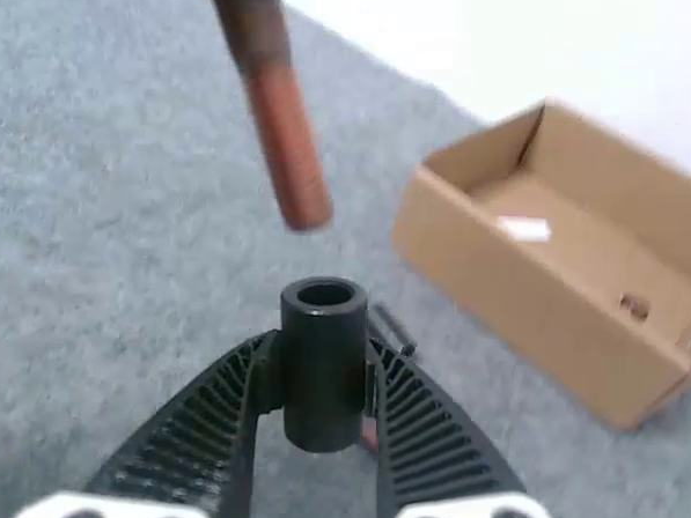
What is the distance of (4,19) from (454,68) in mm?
438

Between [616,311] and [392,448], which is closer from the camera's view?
[392,448]

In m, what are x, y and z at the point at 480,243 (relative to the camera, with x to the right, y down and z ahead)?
(0.082, -0.010, 0.316)

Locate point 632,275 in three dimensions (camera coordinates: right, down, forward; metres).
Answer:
(0.220, 0.013, 0.399)

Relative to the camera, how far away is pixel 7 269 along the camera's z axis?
301 mm

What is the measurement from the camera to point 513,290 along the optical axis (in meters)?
0.313

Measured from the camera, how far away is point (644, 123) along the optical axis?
0.440 m

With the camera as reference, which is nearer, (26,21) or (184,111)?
(184,111)

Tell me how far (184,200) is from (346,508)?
0.228 meters

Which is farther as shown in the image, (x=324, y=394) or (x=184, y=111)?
(x=184, y=111)

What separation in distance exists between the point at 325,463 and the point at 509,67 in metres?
0.408

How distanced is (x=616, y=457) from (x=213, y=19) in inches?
21.93

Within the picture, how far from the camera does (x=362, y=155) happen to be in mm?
447

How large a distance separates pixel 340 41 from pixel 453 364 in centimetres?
43.5

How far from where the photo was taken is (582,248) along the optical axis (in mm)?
411

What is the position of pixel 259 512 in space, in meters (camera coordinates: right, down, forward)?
(-0.039, 0.114, 0.238)

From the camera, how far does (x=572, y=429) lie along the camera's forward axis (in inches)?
11.70

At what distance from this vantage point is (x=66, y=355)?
10.71 inches

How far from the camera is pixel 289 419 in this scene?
12.5cm

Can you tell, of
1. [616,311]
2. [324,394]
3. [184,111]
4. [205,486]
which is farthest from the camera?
[184,111]

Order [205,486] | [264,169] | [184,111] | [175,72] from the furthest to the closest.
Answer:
[175,72], [184,111], [264,169], [205,486]

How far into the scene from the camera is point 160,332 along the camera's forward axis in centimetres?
29.1

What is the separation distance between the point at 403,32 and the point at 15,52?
1.215ft
